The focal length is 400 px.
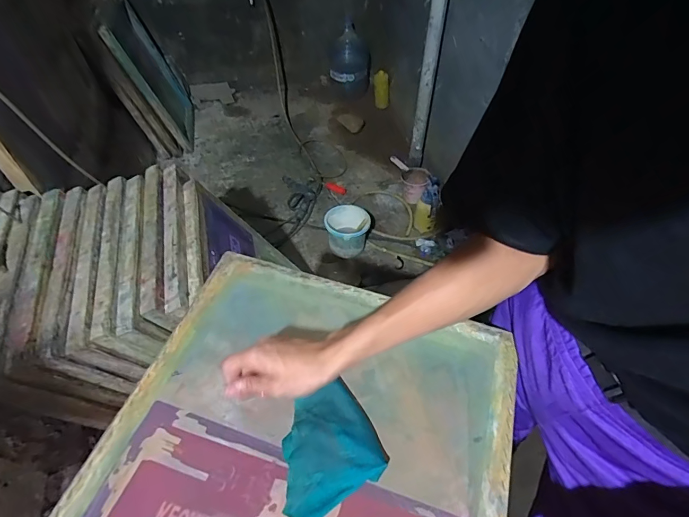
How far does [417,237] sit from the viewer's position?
1803 millimetres

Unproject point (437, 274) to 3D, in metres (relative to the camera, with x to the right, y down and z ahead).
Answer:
(0.101, 0.017, 0.428)

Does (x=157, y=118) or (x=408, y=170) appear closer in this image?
(x=408, y=170)

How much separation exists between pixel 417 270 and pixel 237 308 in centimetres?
118.4

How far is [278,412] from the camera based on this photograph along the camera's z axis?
1.603 feet

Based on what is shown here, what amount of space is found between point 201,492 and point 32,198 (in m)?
0.877

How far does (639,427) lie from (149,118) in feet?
7.896

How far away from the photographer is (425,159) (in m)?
1.920

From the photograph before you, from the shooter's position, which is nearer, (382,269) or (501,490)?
(501,490)

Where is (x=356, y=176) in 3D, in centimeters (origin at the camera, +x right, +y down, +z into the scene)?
(6.4, -43.1, 210.5)

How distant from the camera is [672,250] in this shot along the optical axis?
20.6 centimetres

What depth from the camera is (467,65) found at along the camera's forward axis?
148.6 centimetres

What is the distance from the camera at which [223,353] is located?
539mm

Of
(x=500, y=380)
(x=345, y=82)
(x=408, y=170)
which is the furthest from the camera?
(x=345, y=82)

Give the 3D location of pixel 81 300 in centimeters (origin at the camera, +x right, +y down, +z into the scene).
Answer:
(-52.6, 8.5, 82.7)

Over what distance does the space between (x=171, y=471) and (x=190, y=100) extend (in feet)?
8.454

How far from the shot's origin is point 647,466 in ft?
1.347

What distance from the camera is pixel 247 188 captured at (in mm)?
2056

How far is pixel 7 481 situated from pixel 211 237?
2.164 feet

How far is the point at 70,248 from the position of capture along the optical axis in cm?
89.5

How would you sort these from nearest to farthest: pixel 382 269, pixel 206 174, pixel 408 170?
pixel 382 269
pixel 408 170
pixel 206 174

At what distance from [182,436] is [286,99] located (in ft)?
8.037

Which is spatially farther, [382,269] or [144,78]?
[144,78]
